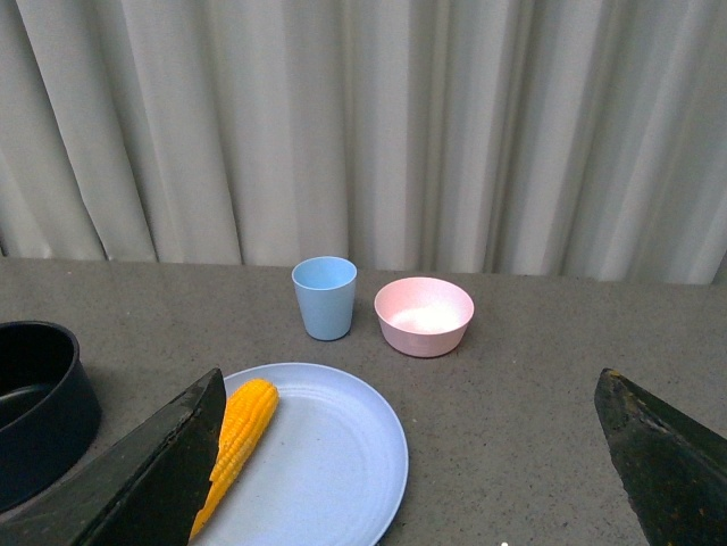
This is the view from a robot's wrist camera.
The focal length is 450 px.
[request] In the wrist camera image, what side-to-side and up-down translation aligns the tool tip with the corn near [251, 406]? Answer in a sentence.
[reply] To line the gripper up with the corn near [251, 406], it should move 11.1 centimetres to the left and 23.6 centimetres down.
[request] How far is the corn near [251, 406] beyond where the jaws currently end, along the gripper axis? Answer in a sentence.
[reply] In the pointing direction, the distance still to close between the jaws and the corn near [251, 406] is 22.0 centimetres.
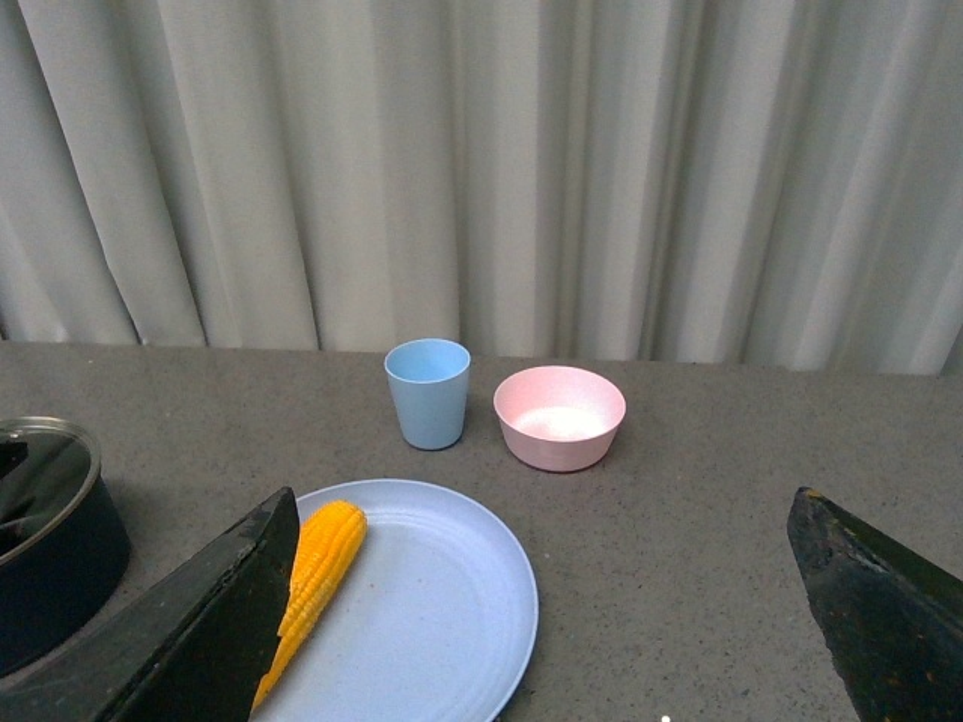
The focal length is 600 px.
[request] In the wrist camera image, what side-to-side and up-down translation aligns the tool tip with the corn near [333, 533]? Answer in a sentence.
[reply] To line the gripper up with the corn near [333, 533], it should move 11.2 centimetres to the left and 23.7 centimetres down.
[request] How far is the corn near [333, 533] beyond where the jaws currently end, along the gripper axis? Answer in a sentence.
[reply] In the pointing direction, the distance still to close between the jaws and the corn near [333, 533] is 22.6 centimetres.
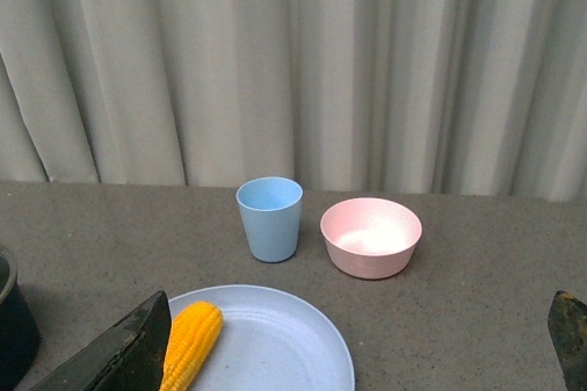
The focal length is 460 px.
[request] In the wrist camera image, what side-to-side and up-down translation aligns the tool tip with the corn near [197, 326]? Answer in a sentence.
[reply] To line the gripper up with the corn near [197, 326], it should move 11.2 centimetres to the left and 23.8 centimetres down.
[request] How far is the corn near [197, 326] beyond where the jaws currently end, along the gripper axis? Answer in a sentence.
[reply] In the pointing direction, the distance still to close between the jaws and the corn near [197, 326] is 22.6 centimetres.
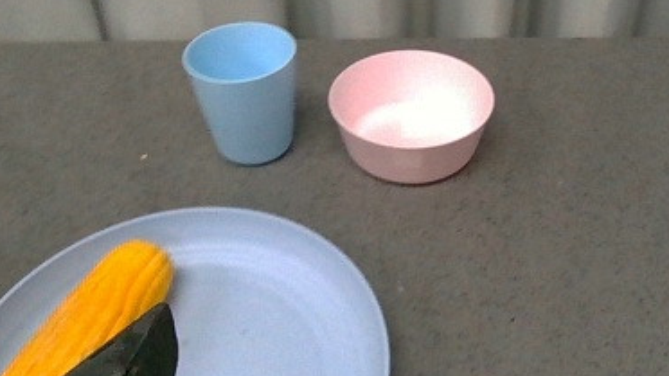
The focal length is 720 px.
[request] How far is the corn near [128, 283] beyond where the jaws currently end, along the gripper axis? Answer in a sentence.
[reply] In the pointing direction, the distance still to close between the jaws and the corn near [128, 283] is 22.9 centimetres.
